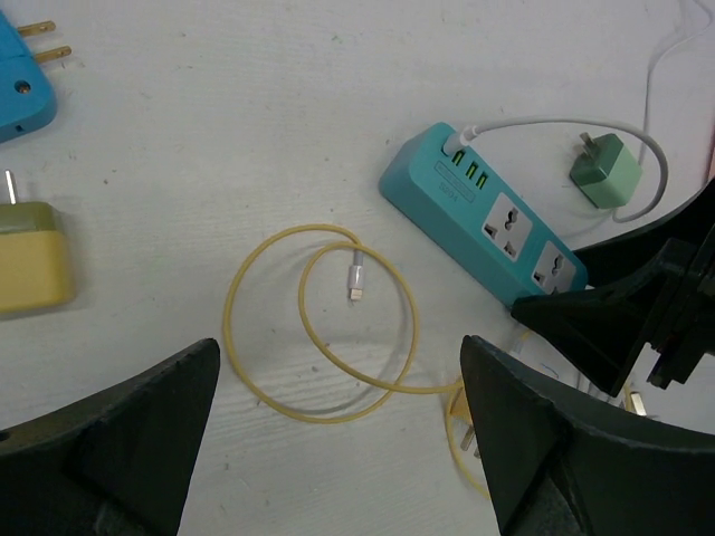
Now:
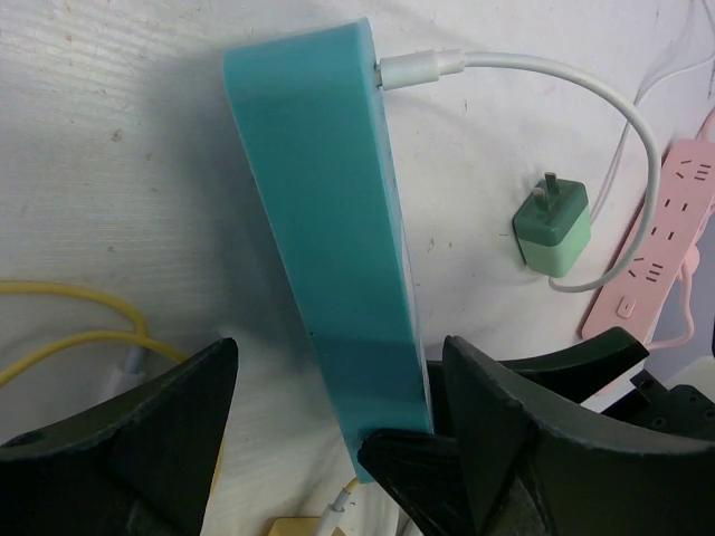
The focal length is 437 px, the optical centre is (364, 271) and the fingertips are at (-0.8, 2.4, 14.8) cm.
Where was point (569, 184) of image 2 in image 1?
[602, 138]
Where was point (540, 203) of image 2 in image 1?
[584, 157]
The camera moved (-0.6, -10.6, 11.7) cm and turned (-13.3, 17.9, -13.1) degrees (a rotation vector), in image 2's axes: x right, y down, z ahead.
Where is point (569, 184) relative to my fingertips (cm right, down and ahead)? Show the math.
Same point in image 1: (602, 138)
Lens distortion: small
Corrected for the turn = (602, 138) rotated by (13.3, -17.9, 13.1) degrees = (492, 84)
Disparity in y = 84 - 184 = -100 px
Pixels from centre = 84 - 271 = -187 px
Depth = (focal length * move down - pixels from centre * move ahead) / disparity = (437 * (-10.6) - (-187) * 11.7) / (-100) = (-4632.2 - (-2187.9)) / (-100) = -2444.3 / (-100) = 24.4 cm
Right of the camera = (x - centre x) * depth / focal length = (569 - 364) * 24.4 / 437 = 11.4 cm
Down from the camera = (y - centre y) * depth / focal length = (184 - 271) * 24.4 / 437 = -4.9 cm
Offset = (right, down, depth) - fingertips = (11.4, -4.9, 24.4) - (-0.8, 2.4, 14.8) = (12.2, -7.3, 9.6) cm
Between the fingers? no
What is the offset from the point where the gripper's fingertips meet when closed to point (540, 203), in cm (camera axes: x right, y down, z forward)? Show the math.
Same point in image 1: (584, 157)
Lens distortion: small
Corrected for the turn = (584, 157) rotated by (13.3, -17.9, 13.1) degrees = (472, 98)
Disparity in y = 98 - 203 = -105 px
Pixels from centre = 98 - 271 = -173 px
Depth = (focal length * move down - pixels from centre * move ahead) / disparity = (437 * (-10.6) - (-173) * 11.7) / (-105) = (-4632.2 - (-2024.1)) / (-105) = -2608.1 / (-105) = 24.8 cm
Right of the camera = (x - centre x) * depth / focal length = (540 - 364) * 24.8 / 437 = 10.0 cm
Down from the camera = (y - centre y) * depth / focal length = (203 - 271) * 24.8 / 437 = -3.9 cm
Offset = (right, down, depth) - fingertips = (10.0, -3.9, 24.8) - (-0.8, 2.4, 14.8) = (10.8, -6.3, 10.0) cm
Between the fingers? no
